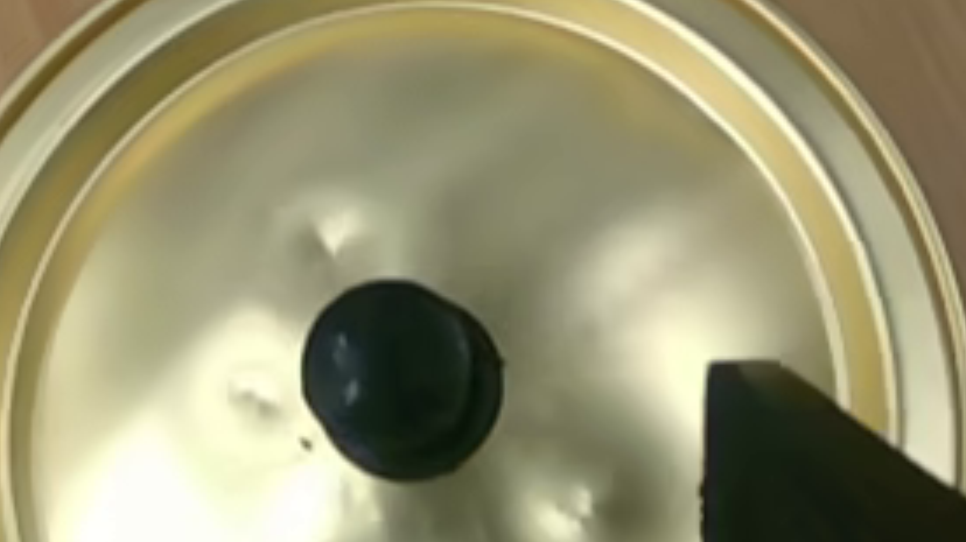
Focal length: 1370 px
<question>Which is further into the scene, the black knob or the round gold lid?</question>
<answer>the round gold lid</answer>
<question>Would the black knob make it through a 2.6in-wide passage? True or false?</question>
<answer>true</answer>
